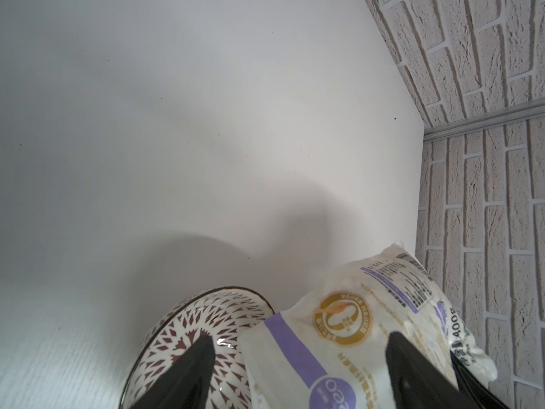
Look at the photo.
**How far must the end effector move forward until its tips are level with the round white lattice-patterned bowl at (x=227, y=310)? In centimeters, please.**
6.8

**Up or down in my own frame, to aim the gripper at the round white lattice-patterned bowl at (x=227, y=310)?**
down

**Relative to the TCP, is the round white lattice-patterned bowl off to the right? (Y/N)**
N

